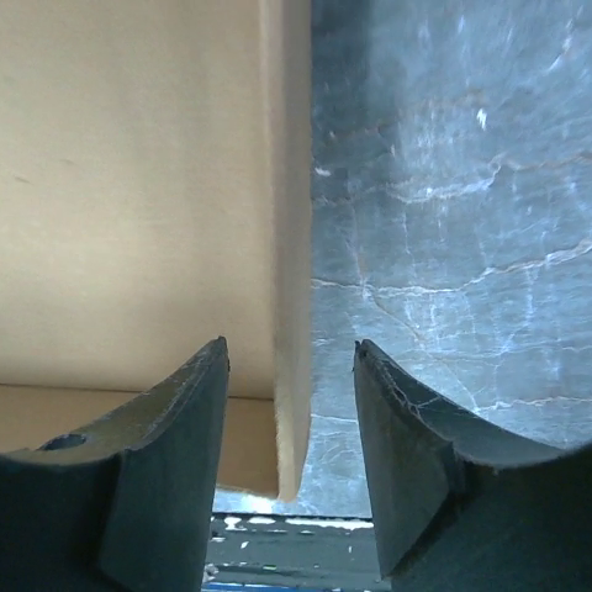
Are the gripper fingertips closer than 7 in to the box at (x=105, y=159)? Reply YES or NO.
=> YES.
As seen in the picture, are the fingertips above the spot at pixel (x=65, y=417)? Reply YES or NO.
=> YES.
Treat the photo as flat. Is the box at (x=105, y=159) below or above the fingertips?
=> Above.
